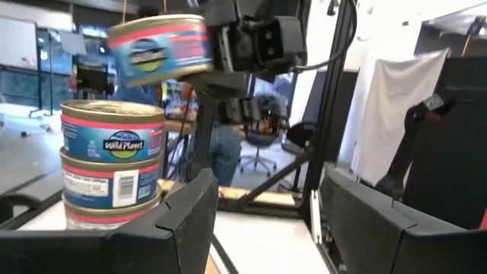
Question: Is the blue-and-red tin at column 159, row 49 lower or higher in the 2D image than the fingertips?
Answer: higher

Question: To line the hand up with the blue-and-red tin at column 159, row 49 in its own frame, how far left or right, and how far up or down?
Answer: 3.7 inches to the left, then 2.2 inches up

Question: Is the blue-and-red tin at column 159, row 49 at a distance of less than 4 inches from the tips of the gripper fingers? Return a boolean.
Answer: false

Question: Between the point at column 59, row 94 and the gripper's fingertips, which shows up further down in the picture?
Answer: the gripper's fingertips

